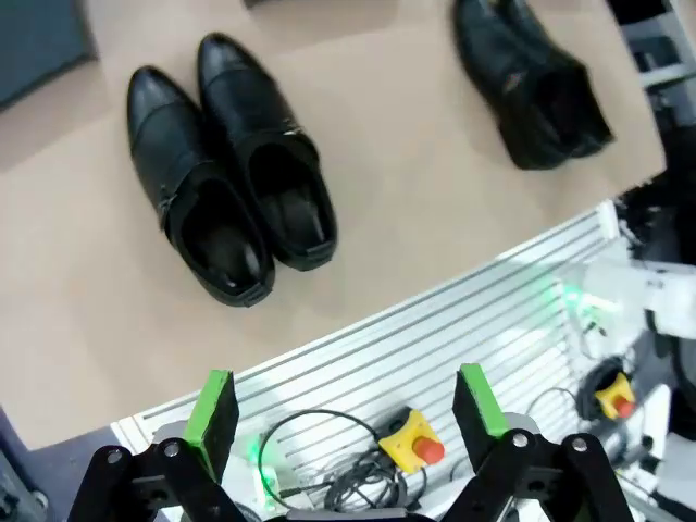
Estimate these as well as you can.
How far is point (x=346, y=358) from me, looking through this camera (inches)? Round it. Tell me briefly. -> It's roughly 23 inches from the lens.
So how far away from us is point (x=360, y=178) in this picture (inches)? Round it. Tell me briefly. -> Somewhere near 17 inches.
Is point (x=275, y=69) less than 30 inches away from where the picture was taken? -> Yes
